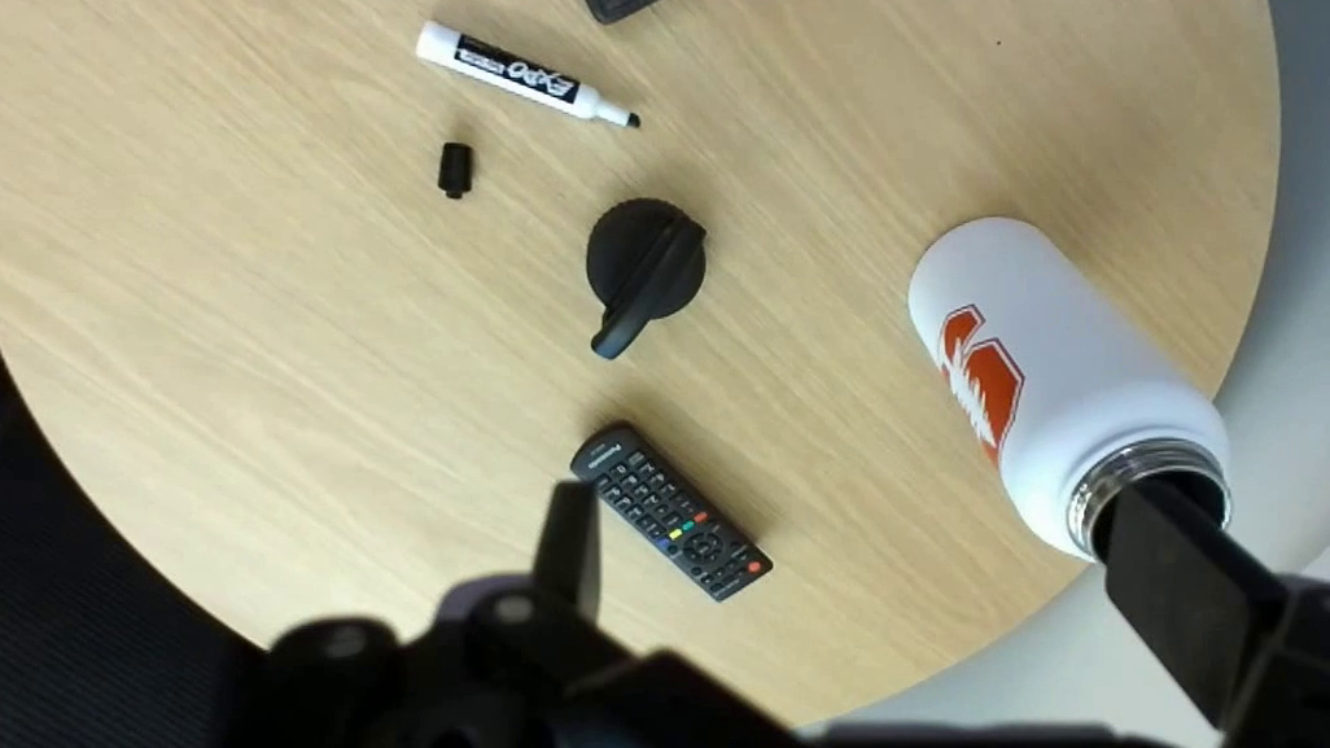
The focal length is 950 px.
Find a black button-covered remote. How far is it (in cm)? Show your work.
Location: (617, 463)
Edges: (646, 539), (693, 490)
Apparent span = sqrt((693 - 646)**2 + (539 - 490)**2) = 68 px
Real span ~ 4.6 cm
Distance = focal length * real span / apparent span = 950 * 4.6 / 68 = 64.3 cm
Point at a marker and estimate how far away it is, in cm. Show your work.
Location: (450, 48)
Edges: (419, 37), (639, 125)
Apparent span = sqrt((639 - 419)**2 + (125 - 37)**2) = 237 px
Real span ~ 11.8 cm
Distance = focal length * real span / apparent span = 950 * 11.8 / 237 = 47.3 cm
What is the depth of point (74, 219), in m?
0.53
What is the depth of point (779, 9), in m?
0.49
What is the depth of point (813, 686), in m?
0.74
